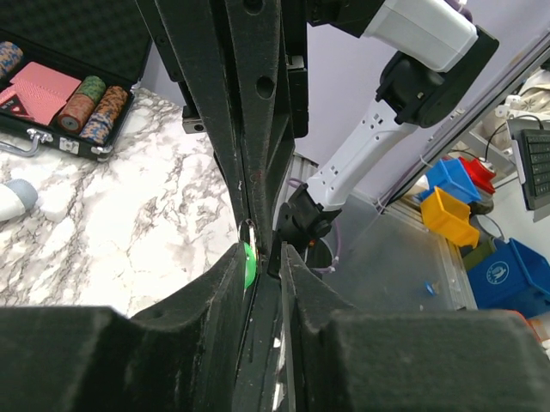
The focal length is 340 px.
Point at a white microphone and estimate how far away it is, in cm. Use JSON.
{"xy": [18, 193], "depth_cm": 44.6}
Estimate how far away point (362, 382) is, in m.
0.03
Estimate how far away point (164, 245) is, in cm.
55.4
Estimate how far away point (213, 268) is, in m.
0.11
